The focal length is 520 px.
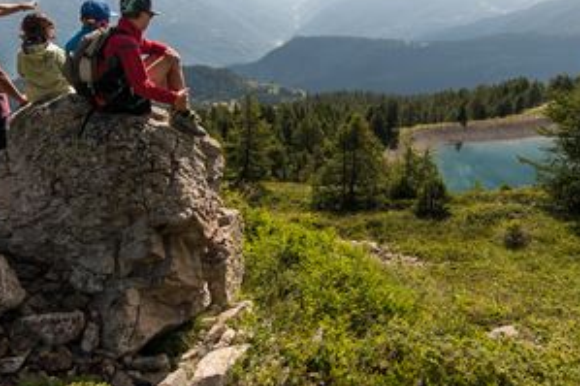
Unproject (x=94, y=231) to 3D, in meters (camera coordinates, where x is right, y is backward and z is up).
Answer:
(-3.03, -8.48, -0.54)

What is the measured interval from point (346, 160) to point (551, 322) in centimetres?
2801

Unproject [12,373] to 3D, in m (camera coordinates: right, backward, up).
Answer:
(-3.49, -7.25, -2.21)

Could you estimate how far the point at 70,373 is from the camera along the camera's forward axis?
7430 millimetres

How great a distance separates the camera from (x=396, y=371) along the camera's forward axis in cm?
890

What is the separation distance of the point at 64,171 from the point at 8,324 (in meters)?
2.27

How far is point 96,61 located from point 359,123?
106ft

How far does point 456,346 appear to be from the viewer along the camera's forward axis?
381 inches

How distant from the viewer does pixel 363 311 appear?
1085 cm

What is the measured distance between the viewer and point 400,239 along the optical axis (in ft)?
92.3

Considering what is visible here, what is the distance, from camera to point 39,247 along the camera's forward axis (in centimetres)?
864

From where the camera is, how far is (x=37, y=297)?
8152 mm

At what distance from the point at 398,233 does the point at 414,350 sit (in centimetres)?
2085

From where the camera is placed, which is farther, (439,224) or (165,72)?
(439,224)

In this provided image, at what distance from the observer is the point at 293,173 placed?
2980 inches

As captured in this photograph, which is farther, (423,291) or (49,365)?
(423,291)

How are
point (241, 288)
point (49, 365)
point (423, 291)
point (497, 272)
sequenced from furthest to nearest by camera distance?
point (497, 272) → point (423, 291) → point (241, 288) → point (49, 365)

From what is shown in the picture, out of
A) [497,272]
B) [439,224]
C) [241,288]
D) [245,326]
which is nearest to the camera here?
[245,326]

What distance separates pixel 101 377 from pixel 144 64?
4.52 m

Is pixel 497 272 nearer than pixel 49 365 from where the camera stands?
No

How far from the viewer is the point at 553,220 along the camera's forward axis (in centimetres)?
2870

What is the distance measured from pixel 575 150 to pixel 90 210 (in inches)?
1133

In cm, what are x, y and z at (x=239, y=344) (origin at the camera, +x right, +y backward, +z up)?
(-76, -869, -229)
